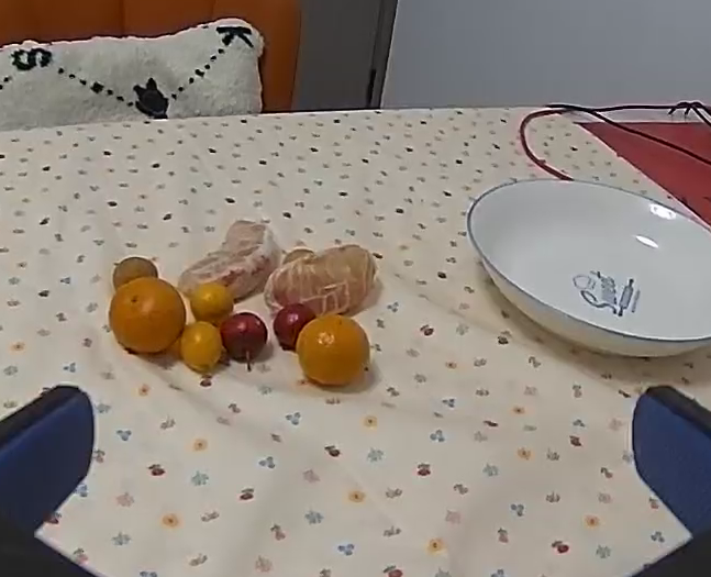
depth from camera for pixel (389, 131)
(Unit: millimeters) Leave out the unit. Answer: 756
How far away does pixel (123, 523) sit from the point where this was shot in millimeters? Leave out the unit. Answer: 342
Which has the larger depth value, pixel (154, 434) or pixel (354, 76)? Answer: pixel (354, 76)
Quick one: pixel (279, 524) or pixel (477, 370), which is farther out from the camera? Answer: pixel (477, 370)
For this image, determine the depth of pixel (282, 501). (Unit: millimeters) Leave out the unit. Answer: 369
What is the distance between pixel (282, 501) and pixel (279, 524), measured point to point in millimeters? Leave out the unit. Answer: 14
